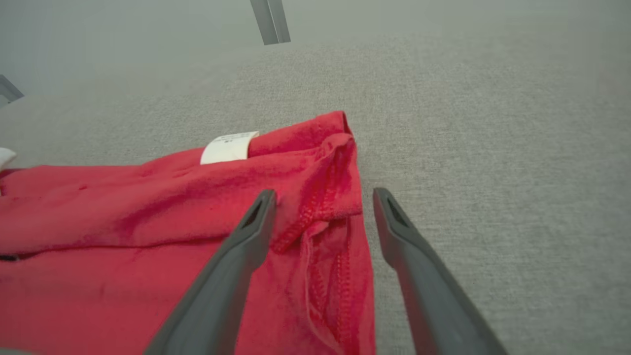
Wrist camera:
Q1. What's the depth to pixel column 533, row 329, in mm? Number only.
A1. 92

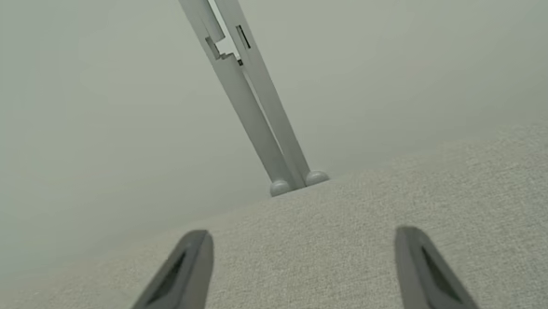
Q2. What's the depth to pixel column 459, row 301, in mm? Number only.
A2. 82

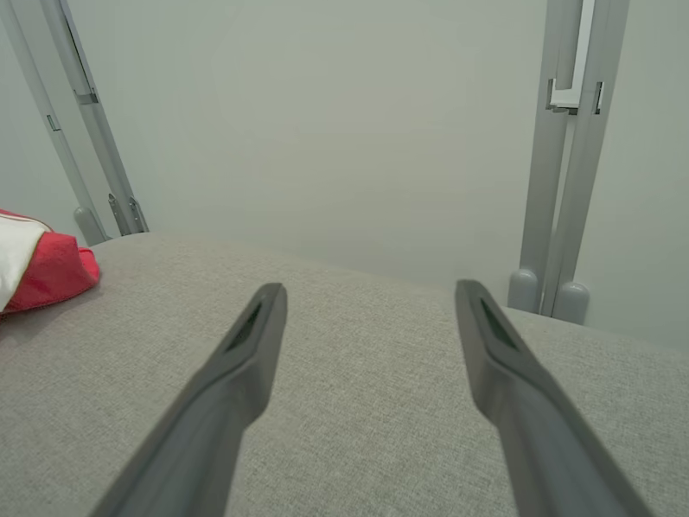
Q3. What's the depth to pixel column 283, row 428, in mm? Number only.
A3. 251

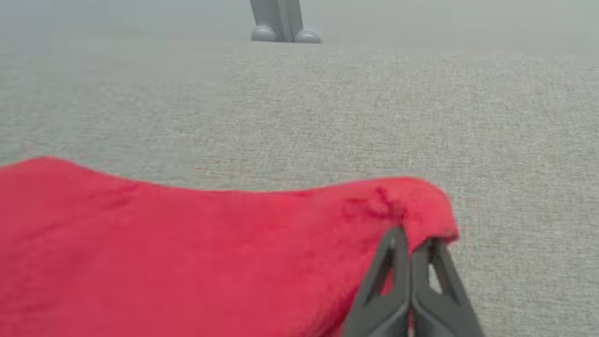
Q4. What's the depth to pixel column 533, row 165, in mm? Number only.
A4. 230

